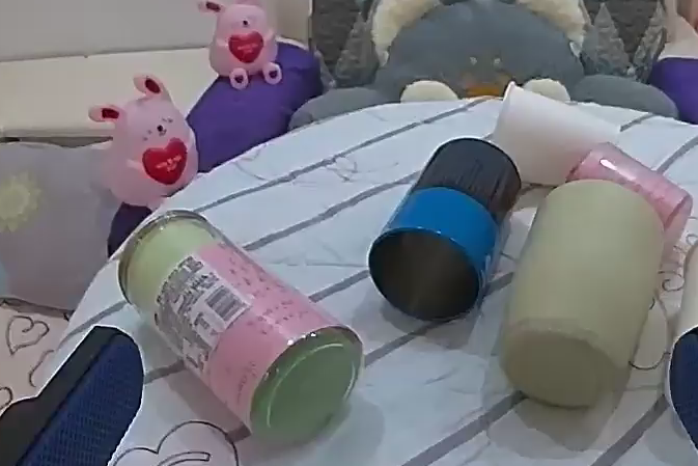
To put the pink cup located at 603,164 where the blue-and-black metal cup located at 436,249 is, should it go right or left in the photo? Format: JSON
Answer: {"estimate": "left"}
Which lateral direction should the white paper cup located at 539,132 be displaced in so that it is horizontally centred in the frame, the camera remaining stationary? Format: JSON
Answer: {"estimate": "left"}
Which direction in the image, down or up, should the blue-and-black metal cup located at 436,249 be moved toward the white paper cup located at 539,132? Format: JSON
Answer: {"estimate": "up"}
Quick one: the blue-and-black metal cup located at 436,249 wider than 0.1 metres? Format: JSON
Answer: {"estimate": false}
In the image, should the pink cup located at 603,164 move up or down to reach the blue-and-black metal cup located at 436,249? Format: JSON
Answer: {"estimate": "down"}
